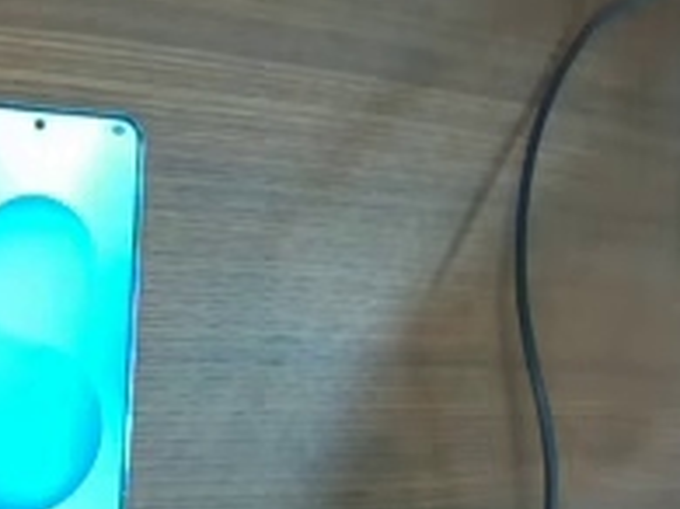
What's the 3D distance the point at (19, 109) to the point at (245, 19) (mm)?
93 mm
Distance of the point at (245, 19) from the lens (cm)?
38.0 cm
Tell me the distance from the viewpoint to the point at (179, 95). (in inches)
14.4 in
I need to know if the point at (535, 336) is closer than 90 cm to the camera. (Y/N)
Y
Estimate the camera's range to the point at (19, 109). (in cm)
31.9 cm
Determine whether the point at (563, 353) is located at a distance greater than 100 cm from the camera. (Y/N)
N
